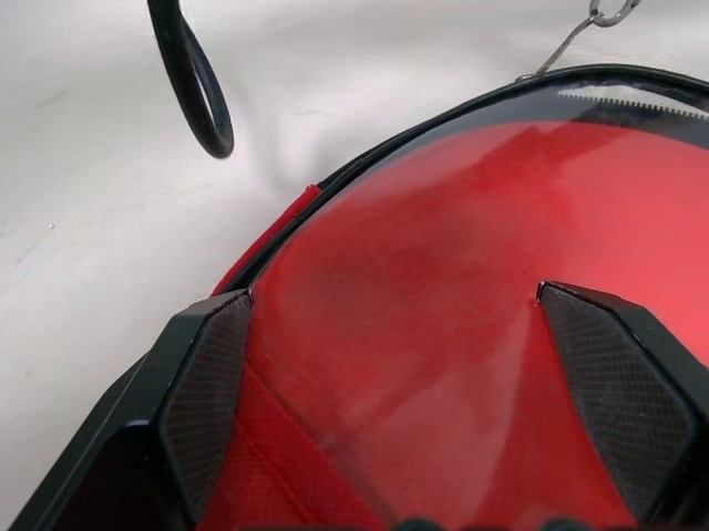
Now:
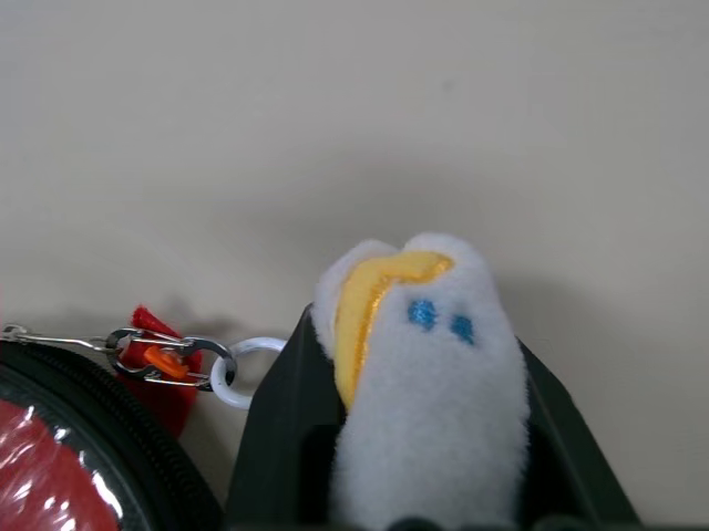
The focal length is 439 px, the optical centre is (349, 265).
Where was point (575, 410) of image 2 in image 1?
on the gripper
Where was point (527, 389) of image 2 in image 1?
on the gripper
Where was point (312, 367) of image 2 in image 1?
on the gripper
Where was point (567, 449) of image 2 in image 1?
on the gripper
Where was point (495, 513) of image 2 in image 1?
on the gripper
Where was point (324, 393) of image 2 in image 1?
on the gripper
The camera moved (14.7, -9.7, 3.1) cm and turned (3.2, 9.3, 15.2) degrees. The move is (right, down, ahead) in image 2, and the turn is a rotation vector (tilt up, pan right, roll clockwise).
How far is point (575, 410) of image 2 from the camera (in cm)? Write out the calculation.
Match in image 1: it moves with the camera, so can't triangulate
Estimated depth ≈ 6.6 cm
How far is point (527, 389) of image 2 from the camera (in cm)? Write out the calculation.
Match in image 1: it moves with the camera, so can't triangulate
Estimated depth ≈ 6.9 cm
